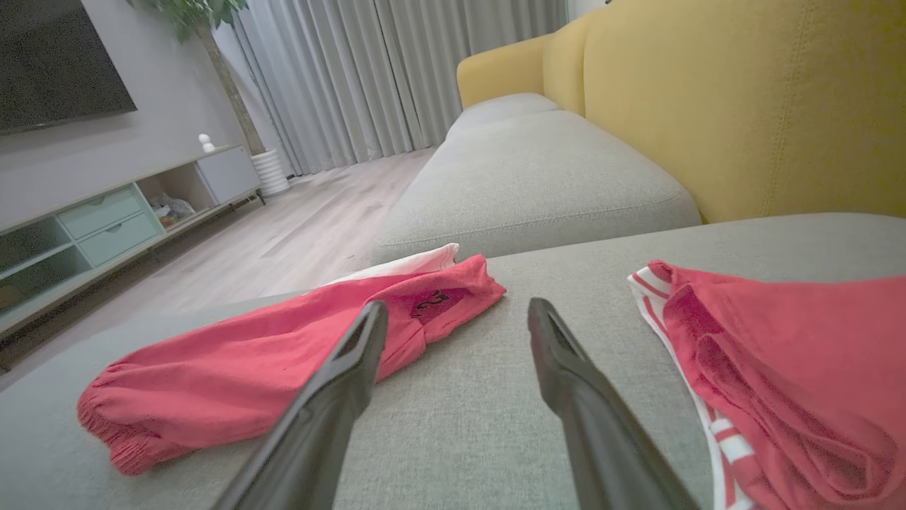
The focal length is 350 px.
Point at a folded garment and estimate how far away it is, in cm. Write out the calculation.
Position in the image: (248, 361)
Opposite edges: (87, 431), (501, 286)
Size in pixels = √((501 - 87)² + (431 - 286)²) = 439 px
Real size ≈ 29.5 cm
Depth = focal length × real size / size in pixels = 350 × 29.5 / 439 = 23.5 cm
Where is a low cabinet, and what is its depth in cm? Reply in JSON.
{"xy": [106, 219], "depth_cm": 169.9}
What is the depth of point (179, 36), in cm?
252.3
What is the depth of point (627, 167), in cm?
61.0
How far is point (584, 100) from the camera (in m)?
1.371
